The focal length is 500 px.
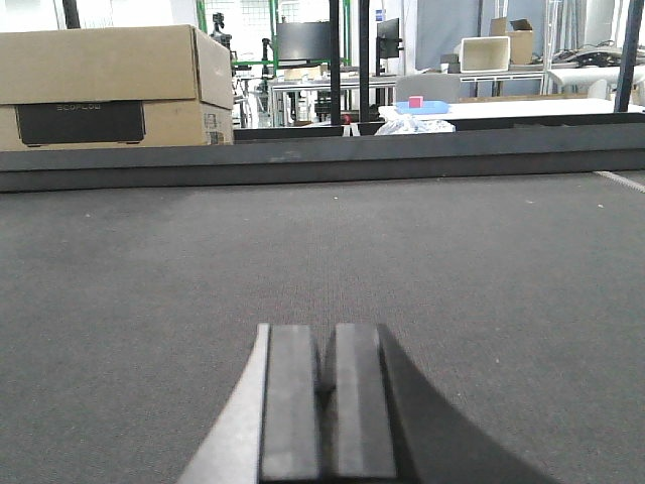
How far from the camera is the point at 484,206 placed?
75.1 cm

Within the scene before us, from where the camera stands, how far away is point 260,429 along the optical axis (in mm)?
83

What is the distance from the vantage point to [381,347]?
10.4cm

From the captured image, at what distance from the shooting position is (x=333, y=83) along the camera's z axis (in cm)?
172.0

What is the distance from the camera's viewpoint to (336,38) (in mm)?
1654

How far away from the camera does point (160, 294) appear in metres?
0.524

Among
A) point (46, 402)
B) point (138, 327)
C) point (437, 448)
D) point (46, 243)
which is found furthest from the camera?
point (46, 243)

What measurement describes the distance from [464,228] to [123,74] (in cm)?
66.4

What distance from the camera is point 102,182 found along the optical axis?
0.955m

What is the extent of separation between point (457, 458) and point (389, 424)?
15 millimetres

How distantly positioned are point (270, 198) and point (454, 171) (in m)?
0.340

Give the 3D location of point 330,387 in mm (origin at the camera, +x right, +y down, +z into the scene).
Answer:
(1, 30, 93)

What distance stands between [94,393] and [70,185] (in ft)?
2.287

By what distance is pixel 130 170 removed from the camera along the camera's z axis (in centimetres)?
94.5

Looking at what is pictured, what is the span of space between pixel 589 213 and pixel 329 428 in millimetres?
720

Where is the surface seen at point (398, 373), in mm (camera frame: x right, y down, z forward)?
(14, 28, 95)

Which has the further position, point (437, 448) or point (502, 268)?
point (502, 268)

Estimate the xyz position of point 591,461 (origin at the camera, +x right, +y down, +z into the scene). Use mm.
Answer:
(156, 137, 292)

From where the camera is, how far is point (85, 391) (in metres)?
0.376

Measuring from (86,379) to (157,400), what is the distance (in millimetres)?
70

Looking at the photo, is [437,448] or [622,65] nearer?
[437,448]

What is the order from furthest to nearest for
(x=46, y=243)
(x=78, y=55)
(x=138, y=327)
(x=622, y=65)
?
(x=622, y=65), (x=78, y=55), (x=46, y=243), (x=138, y=327)

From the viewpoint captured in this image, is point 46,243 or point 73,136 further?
point 73,136
